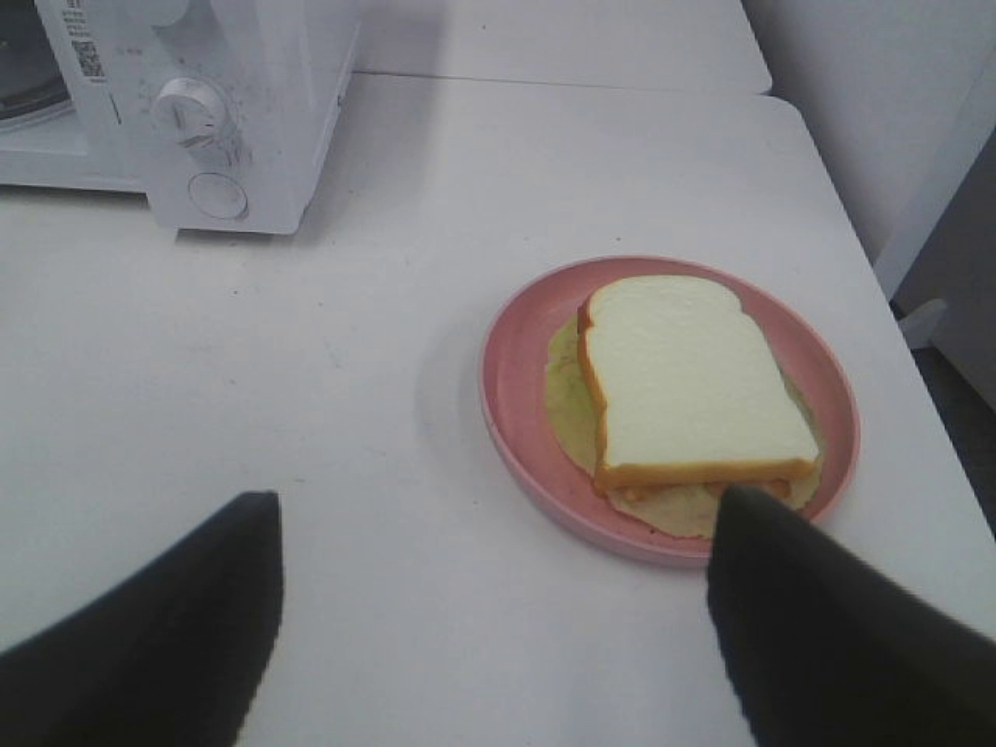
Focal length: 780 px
From fingertips to the round pink plate seen at (522,408), what's the distance? Roughly is fine. Write numbers in words.
Thirty-two centimetres.
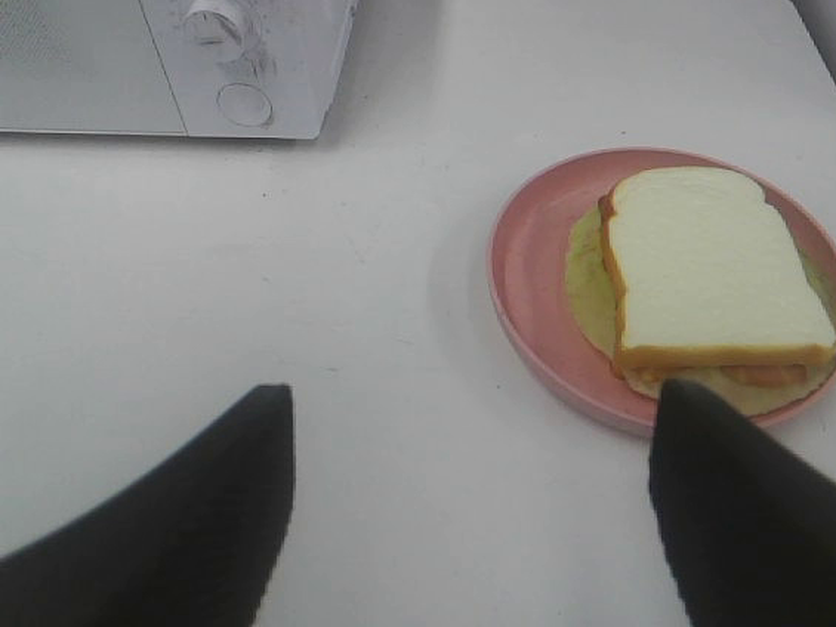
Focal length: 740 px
From fingertips to the pink plate seen at (511,234), what's the distance? Roughly is fine. Write numbers in words.
Thirty-five centimetres.
